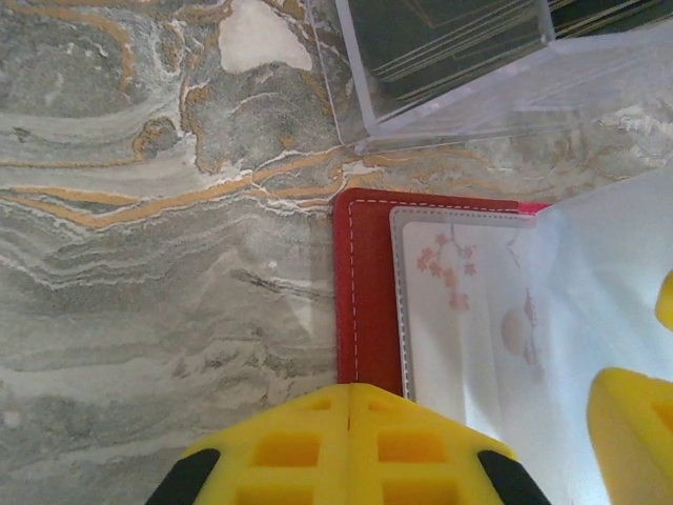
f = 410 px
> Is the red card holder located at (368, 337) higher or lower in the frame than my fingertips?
The red card holder located at (368, 337) is higher in the frame.
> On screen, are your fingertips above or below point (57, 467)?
The fingertips appear above point (57, 467) in the picture.
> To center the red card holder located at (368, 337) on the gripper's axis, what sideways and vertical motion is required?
The offset is 0.5 centimeters to the right and 1.2 centimeters up.
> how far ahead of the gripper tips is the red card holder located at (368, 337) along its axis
1.0 centimeters from the fingertips.
